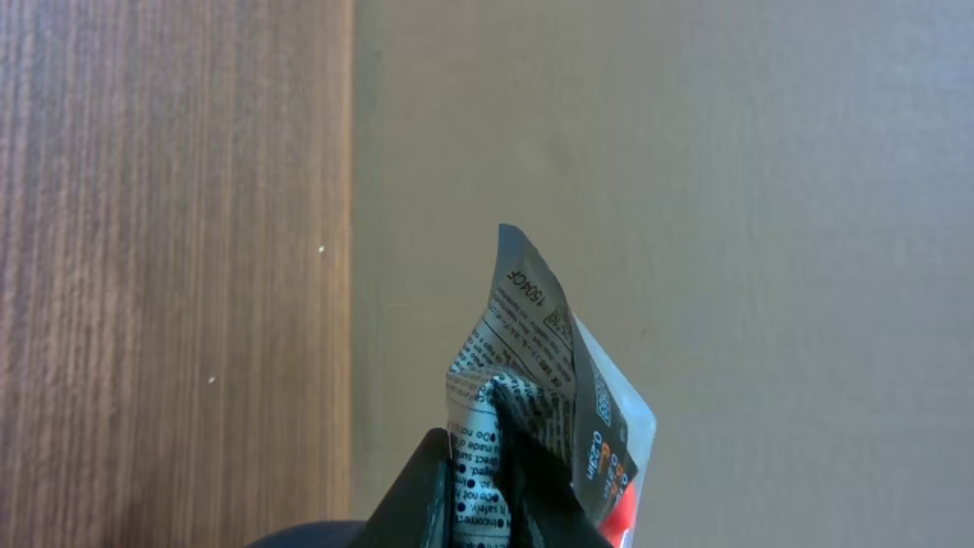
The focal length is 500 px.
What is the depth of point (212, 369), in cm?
18.5
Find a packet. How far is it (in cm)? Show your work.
Position in the image: (533, 367)
Endpoints: (446, 387), (629, 385)
Size in pixels = √((629 − 446)² + (387 − 385)²) = 183 px
Real size ≈ 3.6 cm
Distance from the camera = focal length × real size ÷ size in pixels = 500 × 3.6 ÷ 183 = 9.8 cm
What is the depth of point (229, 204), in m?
0.200
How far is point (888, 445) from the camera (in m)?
0.230
